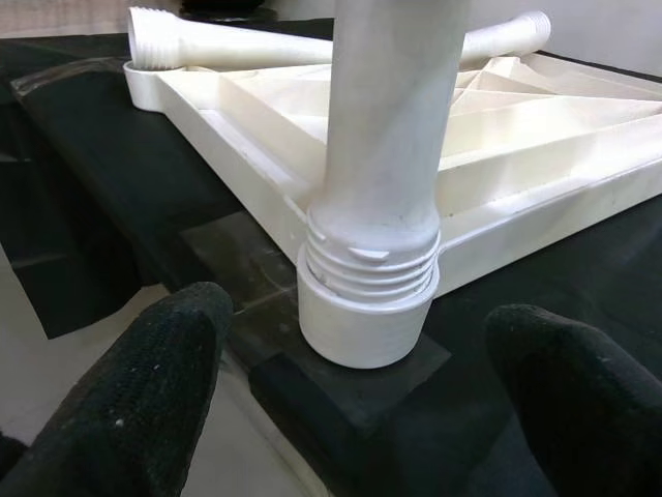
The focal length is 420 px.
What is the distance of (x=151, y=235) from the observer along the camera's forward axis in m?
0.244

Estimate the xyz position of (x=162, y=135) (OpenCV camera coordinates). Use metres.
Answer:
(-0.139, -0.092, 0.346)

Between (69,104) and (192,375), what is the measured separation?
1.329 ft

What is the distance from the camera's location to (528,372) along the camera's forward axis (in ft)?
0.273

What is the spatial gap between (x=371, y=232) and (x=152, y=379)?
0.090 metres

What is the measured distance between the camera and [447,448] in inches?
6.08

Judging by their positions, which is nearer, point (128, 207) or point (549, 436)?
point (549, 436)

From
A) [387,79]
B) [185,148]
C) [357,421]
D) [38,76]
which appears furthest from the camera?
[38,76]

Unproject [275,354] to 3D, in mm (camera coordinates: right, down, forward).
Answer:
(-24, 46, 183)

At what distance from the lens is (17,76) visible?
1.398 feet

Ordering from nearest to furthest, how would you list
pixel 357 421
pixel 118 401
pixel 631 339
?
pixel 118 401, pixel 357 421, pixel 631 339

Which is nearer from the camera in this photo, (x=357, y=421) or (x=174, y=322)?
(x=174, y=322)

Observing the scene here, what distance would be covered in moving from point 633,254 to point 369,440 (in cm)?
23.1

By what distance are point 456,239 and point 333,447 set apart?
4.16 inches

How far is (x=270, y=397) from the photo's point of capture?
6.69 inches

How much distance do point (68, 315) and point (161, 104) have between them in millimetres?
658

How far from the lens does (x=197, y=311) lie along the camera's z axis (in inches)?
3.19

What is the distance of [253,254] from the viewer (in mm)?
237

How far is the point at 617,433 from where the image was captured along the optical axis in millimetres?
63

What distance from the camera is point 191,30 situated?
0.402m

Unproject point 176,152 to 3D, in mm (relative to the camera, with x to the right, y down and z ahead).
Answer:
(-120, -73, 324)

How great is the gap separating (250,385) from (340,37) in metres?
0.135
